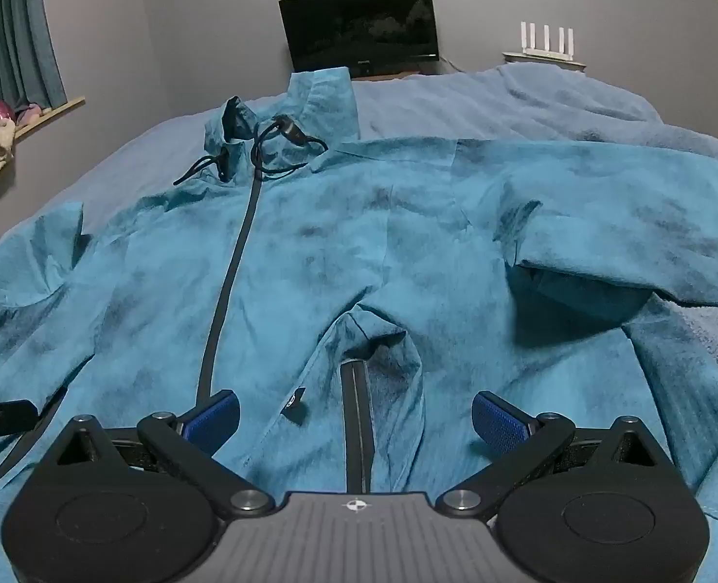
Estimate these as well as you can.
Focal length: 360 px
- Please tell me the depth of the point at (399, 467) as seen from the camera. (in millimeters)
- approximately 205 mm
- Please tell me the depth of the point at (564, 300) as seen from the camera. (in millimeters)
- approximately 219 mm
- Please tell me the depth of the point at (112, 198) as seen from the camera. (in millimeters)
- approximately 627 mm
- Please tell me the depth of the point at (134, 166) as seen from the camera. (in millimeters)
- approximately 781 mm
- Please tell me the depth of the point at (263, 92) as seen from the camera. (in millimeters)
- approximately 2104 mm
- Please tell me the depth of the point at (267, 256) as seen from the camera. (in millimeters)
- approximately 391 mm
